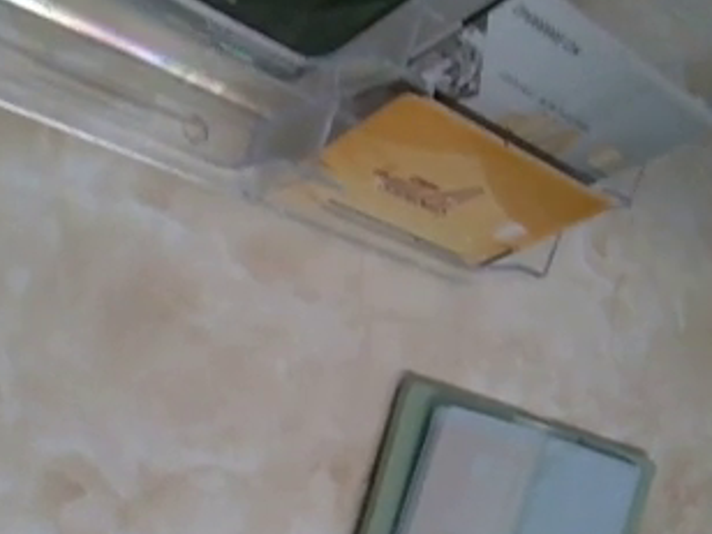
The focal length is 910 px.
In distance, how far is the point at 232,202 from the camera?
0.253 m

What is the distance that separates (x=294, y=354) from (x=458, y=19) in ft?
0.344

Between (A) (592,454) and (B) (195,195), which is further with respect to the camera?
(A) (592,454)

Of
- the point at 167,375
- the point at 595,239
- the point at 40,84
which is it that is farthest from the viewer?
the point at 595,239

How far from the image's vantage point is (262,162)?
256 millimetres

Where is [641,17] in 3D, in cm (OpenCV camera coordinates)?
(10.3, -9.1, 36.9)

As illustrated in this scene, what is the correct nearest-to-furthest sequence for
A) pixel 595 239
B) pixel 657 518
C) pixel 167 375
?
pixel 167 375
pixel 595 239
pixel 657 518

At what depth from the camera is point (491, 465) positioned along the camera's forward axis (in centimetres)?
32.4

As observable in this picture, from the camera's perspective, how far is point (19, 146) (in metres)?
0.211

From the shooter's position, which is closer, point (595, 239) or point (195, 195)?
point (195, 195)

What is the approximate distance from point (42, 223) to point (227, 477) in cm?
9.3

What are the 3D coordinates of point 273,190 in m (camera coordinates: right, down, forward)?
(-0.023, -0.021, 0.258)

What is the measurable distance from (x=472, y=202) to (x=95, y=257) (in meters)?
0.109

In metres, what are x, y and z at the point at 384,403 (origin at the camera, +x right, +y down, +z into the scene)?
(0.009, 0.045, 0.300)

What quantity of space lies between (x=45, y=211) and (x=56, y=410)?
0.165ft

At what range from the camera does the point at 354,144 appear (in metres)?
0.236

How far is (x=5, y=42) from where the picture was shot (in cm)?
20.7

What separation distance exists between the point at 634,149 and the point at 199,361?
13.7cm

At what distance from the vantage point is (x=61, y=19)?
0.707 ft

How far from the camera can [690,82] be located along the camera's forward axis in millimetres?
395

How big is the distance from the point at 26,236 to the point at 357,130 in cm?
8.5

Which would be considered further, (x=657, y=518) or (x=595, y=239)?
(x=657, y=518)

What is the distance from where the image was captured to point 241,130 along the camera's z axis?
9.96 inches
